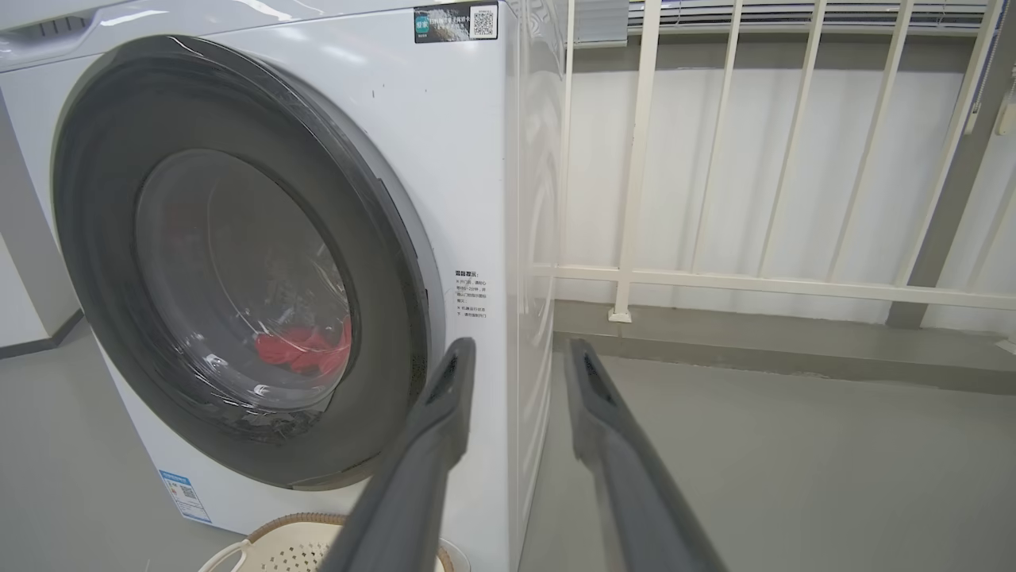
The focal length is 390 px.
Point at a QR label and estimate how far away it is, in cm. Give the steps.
Pixel: (455, 21)
Edge pixels: (414, 24), (497, 20)
Size in pixels = sqrt((497 - 414)^2 + (24 - 20)^2) = 83 px
Physical size: about 6.5 cm
Distance from the camera = focal length * physical size / size in pixels = 390 * 6.5 / 83 = 30.5 cm
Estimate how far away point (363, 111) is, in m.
0.33
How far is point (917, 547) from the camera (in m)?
0.62
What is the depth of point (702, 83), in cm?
115.1
